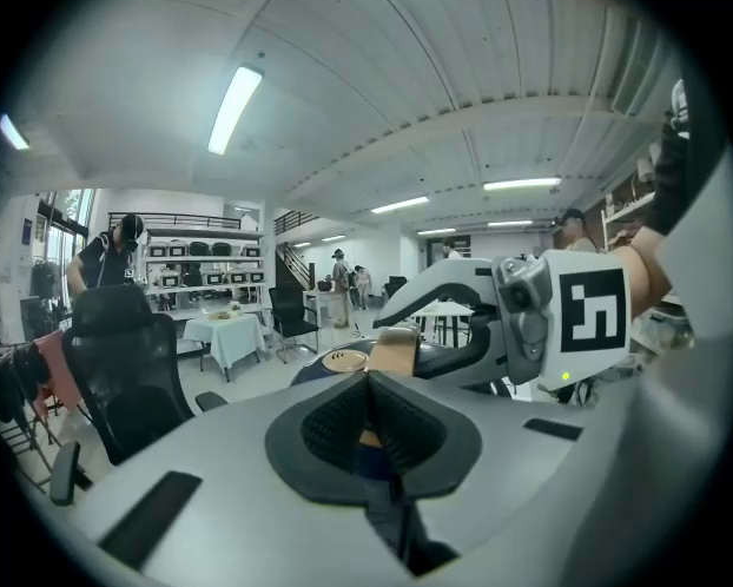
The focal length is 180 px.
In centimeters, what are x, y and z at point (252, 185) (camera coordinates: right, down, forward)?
(-217.5, -203.7, 269.9)

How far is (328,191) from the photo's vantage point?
3302mm

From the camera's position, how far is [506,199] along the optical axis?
319.7cm

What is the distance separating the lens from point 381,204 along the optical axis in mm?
4048

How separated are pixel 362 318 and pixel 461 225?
4.023 m

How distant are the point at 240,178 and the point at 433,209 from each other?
4.410 m

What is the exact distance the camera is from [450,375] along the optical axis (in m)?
0.131

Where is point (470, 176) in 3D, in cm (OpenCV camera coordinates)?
(185.8, -206.7, 250.7)

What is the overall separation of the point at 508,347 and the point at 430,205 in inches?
187.96

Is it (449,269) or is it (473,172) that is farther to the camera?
(473,172)

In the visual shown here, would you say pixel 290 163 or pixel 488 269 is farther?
pixel 290 163

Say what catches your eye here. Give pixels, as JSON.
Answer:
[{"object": "handle", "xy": [395, 347]}]

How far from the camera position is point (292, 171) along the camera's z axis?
2.465 metres

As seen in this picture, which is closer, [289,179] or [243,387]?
[243,387]

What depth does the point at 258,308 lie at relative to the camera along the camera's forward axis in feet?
8.878

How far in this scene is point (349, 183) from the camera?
2.995 m

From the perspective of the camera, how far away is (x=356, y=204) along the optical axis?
158.47 inches

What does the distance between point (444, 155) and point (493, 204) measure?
100.93 inches
